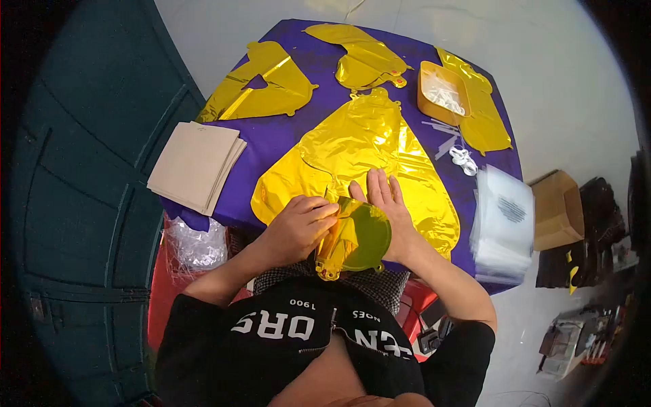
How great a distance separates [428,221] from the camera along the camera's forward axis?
1.194ft

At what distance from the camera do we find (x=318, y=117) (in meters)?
0.426

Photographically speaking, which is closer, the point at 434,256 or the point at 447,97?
the point at 434,256

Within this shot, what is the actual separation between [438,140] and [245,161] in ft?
1.401

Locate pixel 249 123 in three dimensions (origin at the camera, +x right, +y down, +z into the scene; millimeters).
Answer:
(-179, -177, 420)

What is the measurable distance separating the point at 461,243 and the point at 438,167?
16.7 cm

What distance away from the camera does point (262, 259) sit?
288 mm

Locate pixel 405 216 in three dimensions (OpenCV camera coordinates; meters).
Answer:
(0.130, 0.025, 0.335)

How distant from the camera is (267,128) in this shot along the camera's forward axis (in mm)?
416

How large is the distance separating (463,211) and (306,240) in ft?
1.062

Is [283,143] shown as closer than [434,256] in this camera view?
No

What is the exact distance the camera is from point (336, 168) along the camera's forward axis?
0.388 meters

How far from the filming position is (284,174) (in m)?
0.383

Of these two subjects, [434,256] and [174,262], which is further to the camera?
[174,262]

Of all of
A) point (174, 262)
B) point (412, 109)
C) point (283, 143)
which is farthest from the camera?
point (174, 262)

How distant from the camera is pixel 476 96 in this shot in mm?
473

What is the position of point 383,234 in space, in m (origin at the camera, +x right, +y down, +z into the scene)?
(0.084, 0.049, 0.312)

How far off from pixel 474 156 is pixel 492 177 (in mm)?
69

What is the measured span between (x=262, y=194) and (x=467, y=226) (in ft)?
1.353

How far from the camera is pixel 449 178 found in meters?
0.391

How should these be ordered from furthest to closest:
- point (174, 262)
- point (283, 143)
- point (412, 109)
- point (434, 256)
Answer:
point (174, 262), point (412, 109), point (283, 143), point (434, 256)

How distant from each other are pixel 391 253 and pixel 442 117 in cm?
34.8

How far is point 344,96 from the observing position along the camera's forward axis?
1.463 ft
